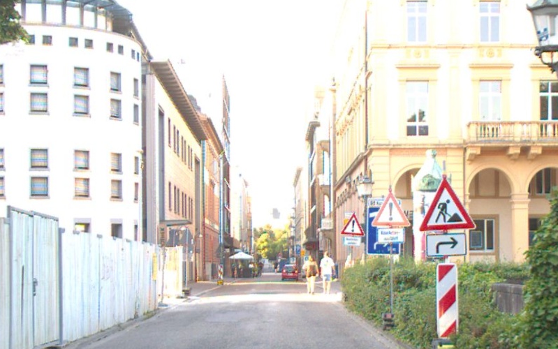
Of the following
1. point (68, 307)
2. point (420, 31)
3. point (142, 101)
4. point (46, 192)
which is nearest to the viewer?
point (68, 307)

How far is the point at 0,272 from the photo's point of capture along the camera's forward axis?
49.4 ft

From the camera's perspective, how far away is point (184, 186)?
7662cm

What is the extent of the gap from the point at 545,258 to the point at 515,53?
50.4 meters

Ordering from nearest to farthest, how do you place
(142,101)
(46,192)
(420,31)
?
(46,192), (142,101), (420,31)

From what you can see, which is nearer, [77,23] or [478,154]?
[77,23]

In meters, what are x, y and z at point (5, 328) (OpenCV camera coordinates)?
(-3.72, 2.00, 15.31)

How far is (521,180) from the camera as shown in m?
59.6

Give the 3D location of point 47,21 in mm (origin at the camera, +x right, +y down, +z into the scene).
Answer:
(-10719, -6703, 53048)

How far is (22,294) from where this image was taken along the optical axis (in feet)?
54.9

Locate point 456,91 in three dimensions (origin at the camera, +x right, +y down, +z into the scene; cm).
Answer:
(937, -418, 5995)

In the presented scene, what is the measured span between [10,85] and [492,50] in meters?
25.2

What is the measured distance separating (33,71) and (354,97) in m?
25.2

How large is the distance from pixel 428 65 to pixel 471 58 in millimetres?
2348

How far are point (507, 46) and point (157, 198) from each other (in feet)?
65.7

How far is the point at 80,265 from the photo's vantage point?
21.8 m

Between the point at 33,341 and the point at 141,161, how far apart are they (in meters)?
32.7

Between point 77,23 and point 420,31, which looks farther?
point 420,31

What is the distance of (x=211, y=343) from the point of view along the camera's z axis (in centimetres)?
2090

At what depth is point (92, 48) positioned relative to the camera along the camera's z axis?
52.7 m

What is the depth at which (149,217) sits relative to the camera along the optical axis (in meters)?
59.2

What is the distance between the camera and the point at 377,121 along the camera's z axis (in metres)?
59.8

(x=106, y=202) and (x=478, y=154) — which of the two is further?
(x=478, y=154)
